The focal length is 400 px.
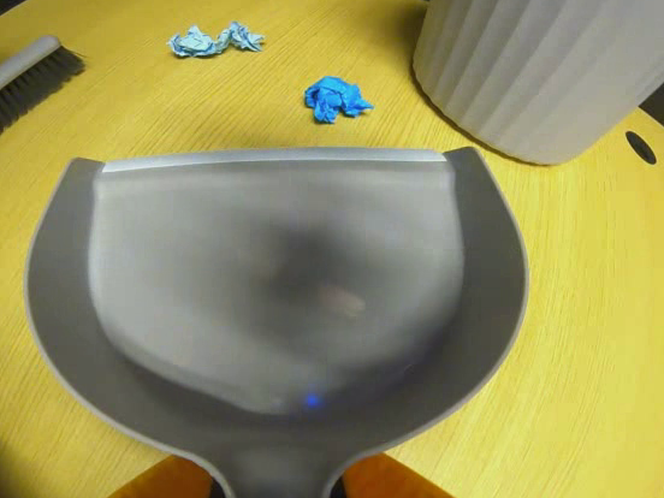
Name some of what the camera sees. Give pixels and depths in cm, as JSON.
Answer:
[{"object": "darker scrap", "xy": [336, 100], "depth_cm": 27.4}, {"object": "dustpan", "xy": [276, 294], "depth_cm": 17.0}, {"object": "pale scrap", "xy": [215, 43], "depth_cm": 30.3}, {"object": "bin", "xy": [545, 43], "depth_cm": 17.7}]

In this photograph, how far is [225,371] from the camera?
15.2 centimetres

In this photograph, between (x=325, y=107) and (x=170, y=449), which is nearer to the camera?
(x=170, y=449)

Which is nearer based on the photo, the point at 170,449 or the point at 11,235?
the point at 170,449

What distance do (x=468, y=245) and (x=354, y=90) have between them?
17.2 cm

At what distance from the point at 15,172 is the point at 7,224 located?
5.8cm

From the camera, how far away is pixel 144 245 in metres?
0.17

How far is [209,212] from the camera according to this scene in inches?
6.90

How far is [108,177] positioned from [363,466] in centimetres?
18.9

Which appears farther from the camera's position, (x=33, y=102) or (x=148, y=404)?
(x=33, y=102)

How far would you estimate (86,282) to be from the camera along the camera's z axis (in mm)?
152

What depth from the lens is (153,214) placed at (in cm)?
17.2

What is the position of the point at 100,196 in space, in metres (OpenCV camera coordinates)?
(-0.118, -0.033, 0.171)

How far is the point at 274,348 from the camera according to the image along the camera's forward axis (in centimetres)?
16.0

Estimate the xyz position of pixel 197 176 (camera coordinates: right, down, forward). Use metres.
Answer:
(-0.065, -0.041, 0.178)

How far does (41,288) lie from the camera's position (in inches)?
4.81

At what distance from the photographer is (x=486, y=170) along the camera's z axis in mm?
177

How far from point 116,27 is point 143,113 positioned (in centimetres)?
21.2
